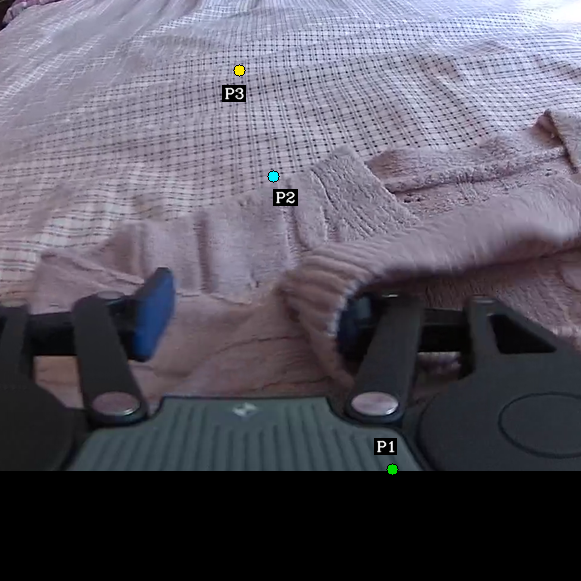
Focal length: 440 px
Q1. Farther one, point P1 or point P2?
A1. point P2

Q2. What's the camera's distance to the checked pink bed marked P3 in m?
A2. approx. 0.396 metres

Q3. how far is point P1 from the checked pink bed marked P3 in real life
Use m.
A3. approx. 0.394 metres

